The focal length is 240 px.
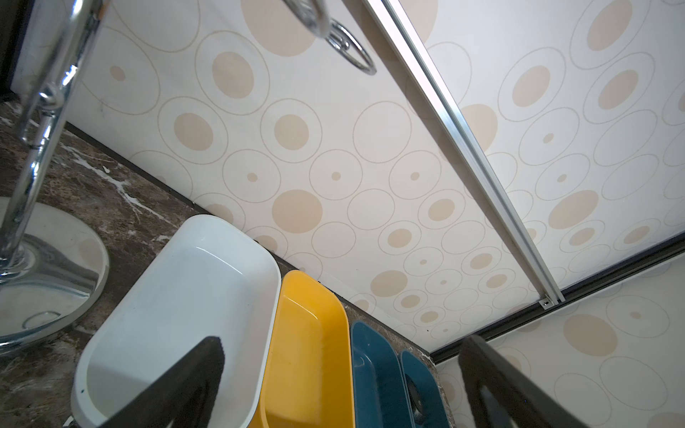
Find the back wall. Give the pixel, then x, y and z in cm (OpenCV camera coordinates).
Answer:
(370, 149), at (5.6, -11.2, 44.2)

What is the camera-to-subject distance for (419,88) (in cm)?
35.9

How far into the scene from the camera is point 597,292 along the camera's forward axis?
0.691 metres

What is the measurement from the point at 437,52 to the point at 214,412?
0.541m

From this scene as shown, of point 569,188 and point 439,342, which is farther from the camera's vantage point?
point 439,342

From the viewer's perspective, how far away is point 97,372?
0.194 metres

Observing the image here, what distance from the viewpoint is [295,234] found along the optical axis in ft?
1.759

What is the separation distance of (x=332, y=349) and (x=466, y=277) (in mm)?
441

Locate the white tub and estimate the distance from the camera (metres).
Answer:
(178, 297), 0.321 metres

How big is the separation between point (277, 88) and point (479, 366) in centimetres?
39.9

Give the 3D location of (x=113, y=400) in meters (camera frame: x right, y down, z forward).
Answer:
(-0.215, 0.165, 0.225)

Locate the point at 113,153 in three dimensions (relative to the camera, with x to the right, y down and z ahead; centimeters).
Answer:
(-36.4, -9.1, 38.3)

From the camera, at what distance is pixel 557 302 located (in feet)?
2.334

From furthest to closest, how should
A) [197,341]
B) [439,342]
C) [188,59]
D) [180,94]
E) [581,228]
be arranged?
[439,342] > [581,228] > [180,94] > [188,59] > [197,341]

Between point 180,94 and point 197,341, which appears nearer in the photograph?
point 197,341

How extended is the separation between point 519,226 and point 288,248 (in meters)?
0.522

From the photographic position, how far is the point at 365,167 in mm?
461

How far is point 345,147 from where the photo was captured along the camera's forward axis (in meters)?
0.437

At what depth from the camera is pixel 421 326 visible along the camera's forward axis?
2.623 feet
